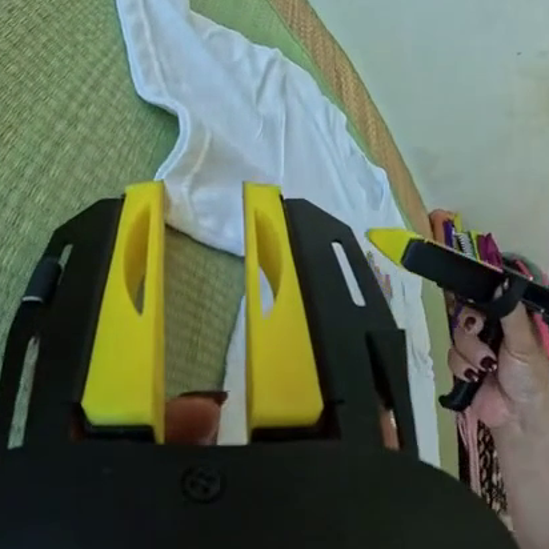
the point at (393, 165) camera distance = 33.6 inches.
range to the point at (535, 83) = 31.5 inches.
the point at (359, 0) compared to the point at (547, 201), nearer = The point at (359, 0).
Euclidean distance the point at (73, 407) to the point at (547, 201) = 62.0 inches.
